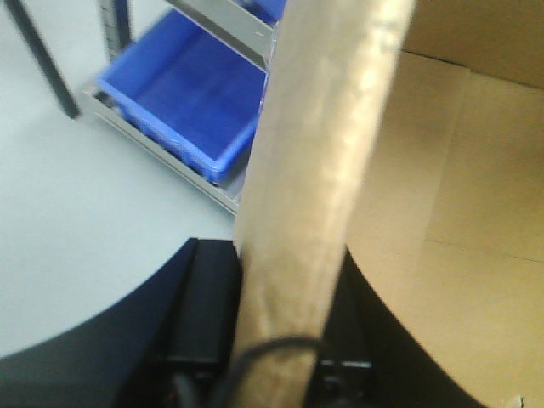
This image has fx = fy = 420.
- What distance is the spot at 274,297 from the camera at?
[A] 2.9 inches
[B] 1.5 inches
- A
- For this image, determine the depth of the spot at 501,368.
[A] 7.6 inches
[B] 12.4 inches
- B
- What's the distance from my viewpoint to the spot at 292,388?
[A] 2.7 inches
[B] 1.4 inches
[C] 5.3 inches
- A
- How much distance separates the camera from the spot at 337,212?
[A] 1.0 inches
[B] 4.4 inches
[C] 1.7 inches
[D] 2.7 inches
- D
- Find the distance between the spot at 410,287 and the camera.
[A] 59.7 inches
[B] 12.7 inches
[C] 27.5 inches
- B
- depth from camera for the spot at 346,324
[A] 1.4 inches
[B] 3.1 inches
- B
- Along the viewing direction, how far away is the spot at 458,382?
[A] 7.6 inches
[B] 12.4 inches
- B
